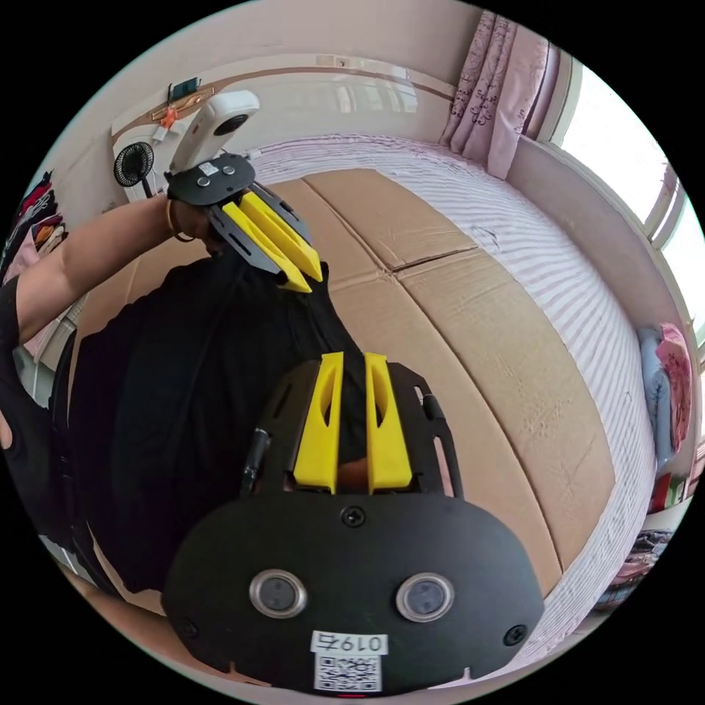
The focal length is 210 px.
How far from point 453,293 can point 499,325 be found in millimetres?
102

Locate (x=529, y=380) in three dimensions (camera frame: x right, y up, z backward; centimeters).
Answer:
(29.2, -3.7, -26.9)

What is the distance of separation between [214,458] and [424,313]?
353mm

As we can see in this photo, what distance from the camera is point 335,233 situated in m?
0.38

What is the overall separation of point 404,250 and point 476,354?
243 mm

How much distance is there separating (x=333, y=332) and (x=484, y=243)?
1.699 ft

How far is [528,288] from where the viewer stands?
0.40 metres

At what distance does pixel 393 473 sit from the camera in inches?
2.38

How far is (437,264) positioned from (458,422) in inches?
11.67

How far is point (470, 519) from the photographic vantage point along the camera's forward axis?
4.1cm

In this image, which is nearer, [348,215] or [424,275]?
[424,275]

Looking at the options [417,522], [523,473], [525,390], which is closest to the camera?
[417,522]

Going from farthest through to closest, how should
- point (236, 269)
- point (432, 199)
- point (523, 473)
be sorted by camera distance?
point (432, 199)
point (236, 269)
point (523, 473)

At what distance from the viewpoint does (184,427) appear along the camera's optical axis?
0.20 metres

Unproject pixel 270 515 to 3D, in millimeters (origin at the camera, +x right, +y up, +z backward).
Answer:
(-22, -42, -43)

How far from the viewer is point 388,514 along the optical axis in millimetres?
44

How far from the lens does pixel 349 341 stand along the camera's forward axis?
0.27 meters

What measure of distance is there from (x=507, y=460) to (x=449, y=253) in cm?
40.1

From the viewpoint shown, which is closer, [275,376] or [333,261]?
[275,376]

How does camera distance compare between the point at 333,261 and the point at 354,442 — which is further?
the point at 333,261

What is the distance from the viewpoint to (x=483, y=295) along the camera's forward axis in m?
0.34

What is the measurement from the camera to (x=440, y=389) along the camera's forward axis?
259 mm

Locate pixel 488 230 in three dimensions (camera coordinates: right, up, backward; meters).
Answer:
(0.432, 0.407, -0.500)
